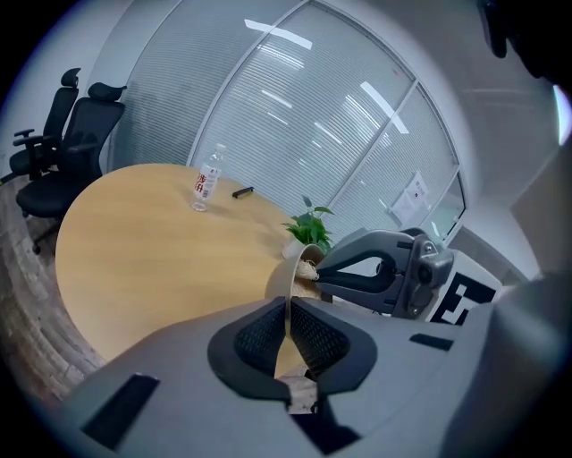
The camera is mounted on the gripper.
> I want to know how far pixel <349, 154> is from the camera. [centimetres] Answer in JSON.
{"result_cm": 85.5}
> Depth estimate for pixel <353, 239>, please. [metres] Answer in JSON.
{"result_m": 0.134}
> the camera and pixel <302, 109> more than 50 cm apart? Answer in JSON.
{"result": true}
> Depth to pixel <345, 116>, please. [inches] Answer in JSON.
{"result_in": 28.8}
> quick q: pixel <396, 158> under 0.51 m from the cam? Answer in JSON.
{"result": false}
